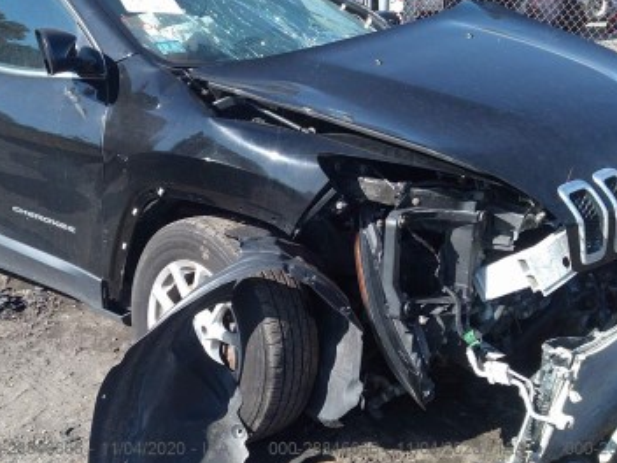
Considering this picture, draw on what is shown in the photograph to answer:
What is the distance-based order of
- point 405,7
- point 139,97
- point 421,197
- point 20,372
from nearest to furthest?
point 421,197
point 139,97
point 20,372
point 405,7

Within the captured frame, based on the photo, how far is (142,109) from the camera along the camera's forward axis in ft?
11.1

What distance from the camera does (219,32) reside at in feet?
12.5

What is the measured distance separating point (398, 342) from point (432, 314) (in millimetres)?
142

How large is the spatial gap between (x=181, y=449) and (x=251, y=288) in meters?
0.63

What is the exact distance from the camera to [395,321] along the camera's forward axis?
291 centimetres

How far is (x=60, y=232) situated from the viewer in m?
3.76

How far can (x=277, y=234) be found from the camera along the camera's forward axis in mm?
3128

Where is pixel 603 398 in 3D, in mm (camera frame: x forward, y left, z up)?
(3073, -976, -555)

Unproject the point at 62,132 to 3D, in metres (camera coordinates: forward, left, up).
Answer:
(3.61, 0.99, 0.40)

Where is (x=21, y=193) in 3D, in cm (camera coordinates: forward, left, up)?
(387, 124, 16)

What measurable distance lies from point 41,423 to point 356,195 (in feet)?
5.41

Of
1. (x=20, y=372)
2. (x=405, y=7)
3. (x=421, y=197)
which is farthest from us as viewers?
(x=405, y=7)

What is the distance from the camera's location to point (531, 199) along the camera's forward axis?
2.79 m

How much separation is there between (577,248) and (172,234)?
1406 millimetres

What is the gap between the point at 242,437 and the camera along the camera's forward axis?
10.3 feet

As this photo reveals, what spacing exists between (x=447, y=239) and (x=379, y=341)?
1.29ft

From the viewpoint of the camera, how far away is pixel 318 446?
3.42 meters

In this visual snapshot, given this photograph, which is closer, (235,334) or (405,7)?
(235,334)

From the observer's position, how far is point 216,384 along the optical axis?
128 inches

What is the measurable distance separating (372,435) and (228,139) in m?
1.28

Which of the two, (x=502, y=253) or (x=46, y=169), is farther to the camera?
(x=46, y=169)

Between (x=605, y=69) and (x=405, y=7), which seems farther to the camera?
(x=405, y=7)
